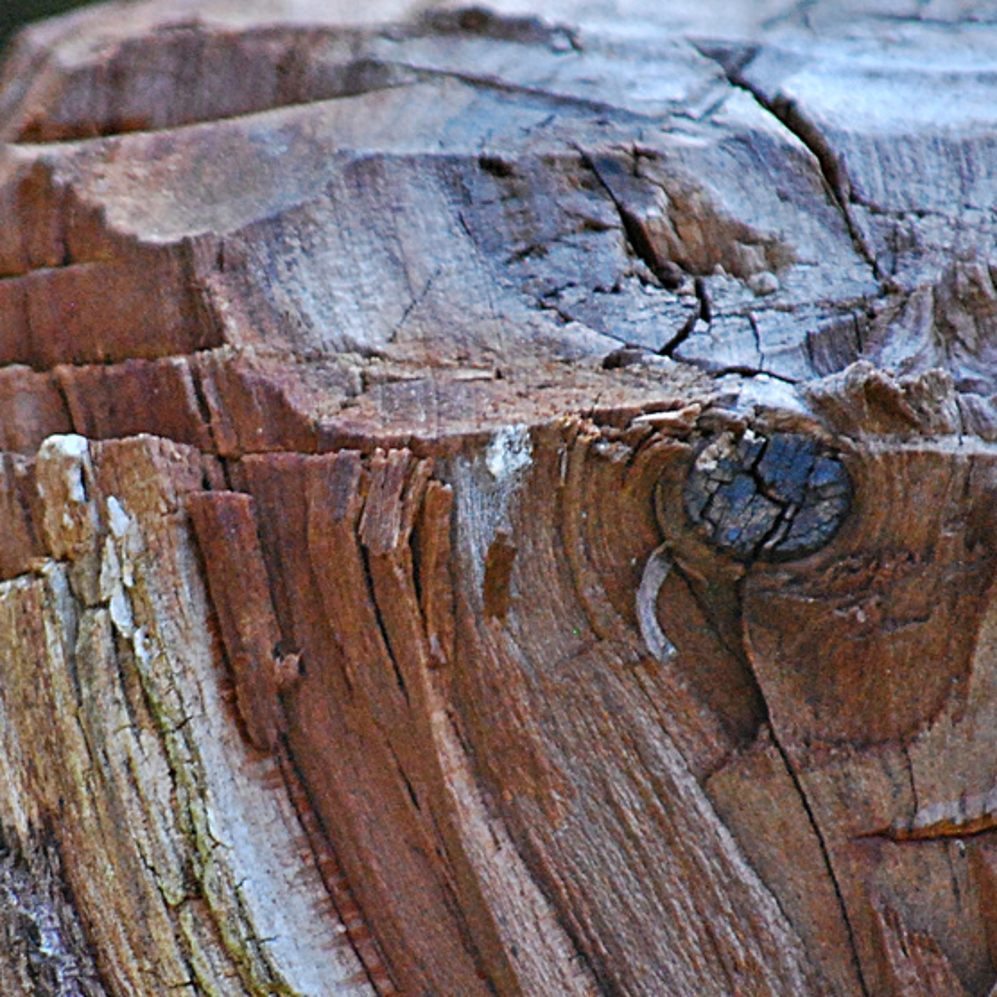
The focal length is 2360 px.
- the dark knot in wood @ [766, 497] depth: 22.8 centimetres
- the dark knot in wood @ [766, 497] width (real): 1.6 centimetres
